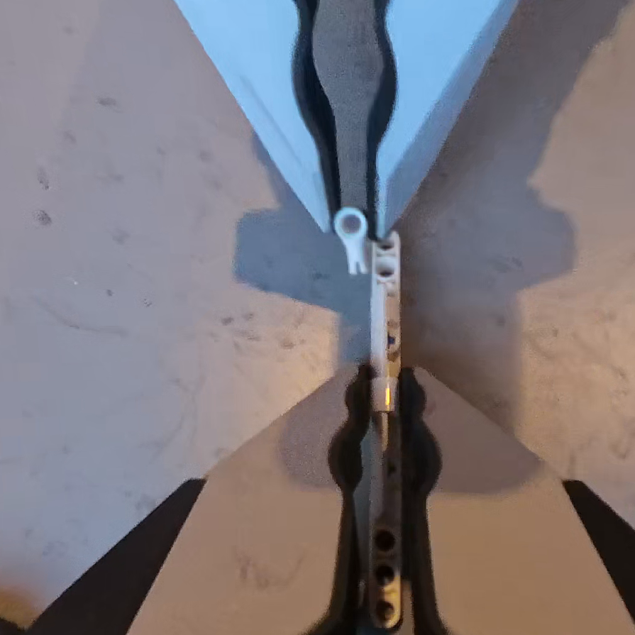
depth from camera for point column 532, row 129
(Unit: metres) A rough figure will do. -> 0.18
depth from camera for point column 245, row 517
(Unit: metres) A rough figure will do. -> 0.08
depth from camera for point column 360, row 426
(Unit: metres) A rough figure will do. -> 0.12
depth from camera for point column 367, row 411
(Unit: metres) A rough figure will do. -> 0.13
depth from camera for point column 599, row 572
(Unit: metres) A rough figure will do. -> 0.07
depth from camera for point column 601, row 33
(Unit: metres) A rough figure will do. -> 0.19
